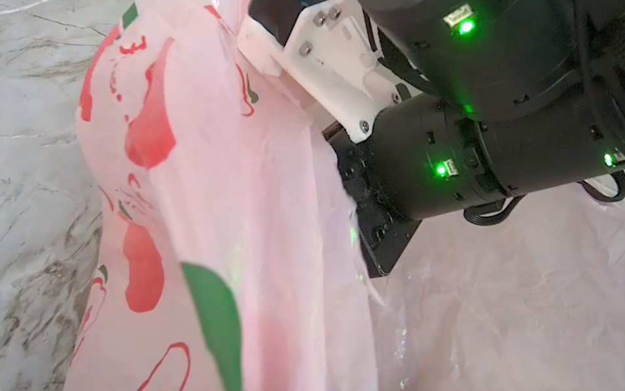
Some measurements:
Input: At what distance from the camera does the surface at <587, 103> appear? Measure in inches.
Output: 5.5 in
Input: At what distance from the camera does the surface at <52, 118> appear? Measure in inches.
Output: 14.3 in
Input: At what distance from the camera does the surface at <616, 16> appear? Measure in inches.
Output: 4.5 in
Input: At what distance from the camera does the surface at <406, 141> appear? Measure in inches.
Output: 7.6 in
Input: At what distance from the camera does the surface at <579, 117> appear? Measure in inches.
Output: 5.7 in
